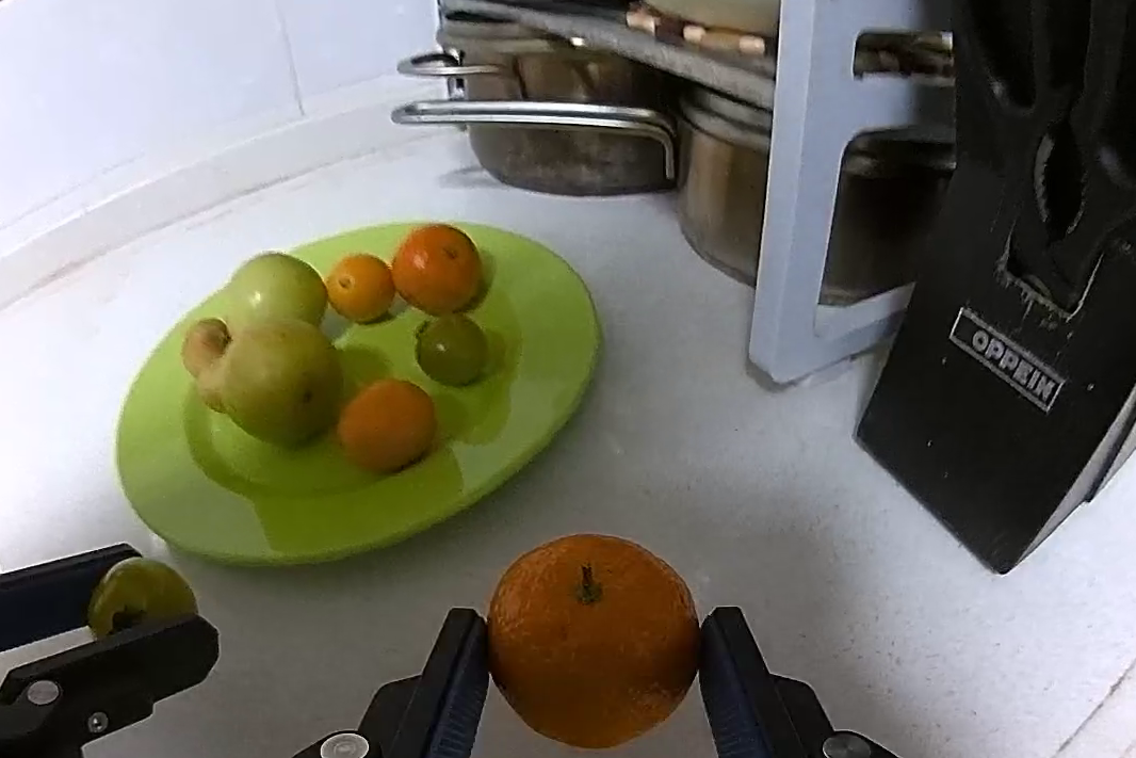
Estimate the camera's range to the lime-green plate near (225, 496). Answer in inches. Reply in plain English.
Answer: Relative to the camera, the lime-green plate near (225, 496) sits at a depth of 8.7 inches.
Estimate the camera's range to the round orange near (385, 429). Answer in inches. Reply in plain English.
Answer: Relative to the camera, the round orange near (385, 429) sits at a depth of 8.6 inches.
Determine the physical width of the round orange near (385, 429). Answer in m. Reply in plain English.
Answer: The width of the round orange near (385, 429) is 0.036 metres.
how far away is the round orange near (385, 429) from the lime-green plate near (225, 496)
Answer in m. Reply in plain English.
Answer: As the crow flies, the lime-green plate near (225, 496) to the round orange near (385, 429) is 0.072 metres.
